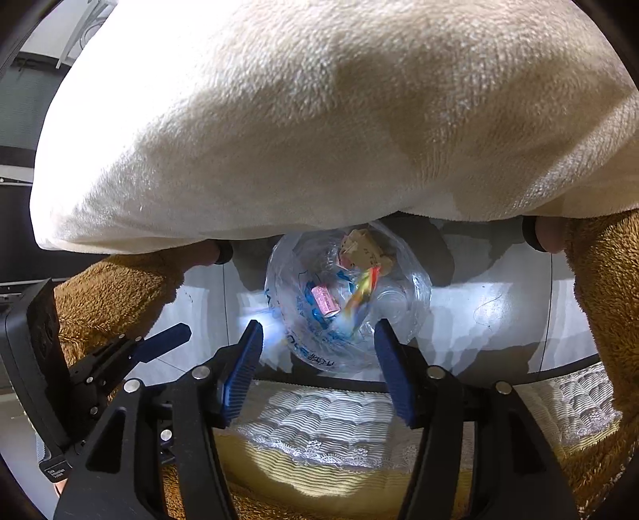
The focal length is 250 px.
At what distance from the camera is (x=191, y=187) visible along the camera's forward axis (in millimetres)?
97

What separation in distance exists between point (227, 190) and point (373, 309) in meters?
0.385

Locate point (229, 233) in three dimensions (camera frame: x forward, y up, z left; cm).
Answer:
(18.9, 2.6, 7.1)

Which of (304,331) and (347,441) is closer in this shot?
(347,441)

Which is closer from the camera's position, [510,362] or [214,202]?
[214,202]

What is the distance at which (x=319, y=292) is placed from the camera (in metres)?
0.483

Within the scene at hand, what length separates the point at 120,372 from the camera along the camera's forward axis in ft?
0.431

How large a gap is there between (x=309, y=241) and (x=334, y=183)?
0.312 m

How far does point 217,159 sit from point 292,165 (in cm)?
2.8

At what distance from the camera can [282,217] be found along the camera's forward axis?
152 mm

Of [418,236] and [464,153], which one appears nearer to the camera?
[464,153]

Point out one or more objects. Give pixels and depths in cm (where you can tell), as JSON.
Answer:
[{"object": "clear bag", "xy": [421, 288]}, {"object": "pink scrap", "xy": [326, 300], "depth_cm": 48.0}]

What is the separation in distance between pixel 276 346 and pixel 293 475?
37.1 centimetres

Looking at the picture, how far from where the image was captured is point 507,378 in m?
0.352

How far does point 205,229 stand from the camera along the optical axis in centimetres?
17.2

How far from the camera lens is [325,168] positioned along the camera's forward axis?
0.286 ft

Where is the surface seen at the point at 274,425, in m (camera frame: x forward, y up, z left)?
(0.294, -0.229, 0.060)

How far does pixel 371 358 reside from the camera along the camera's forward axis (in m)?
0.360
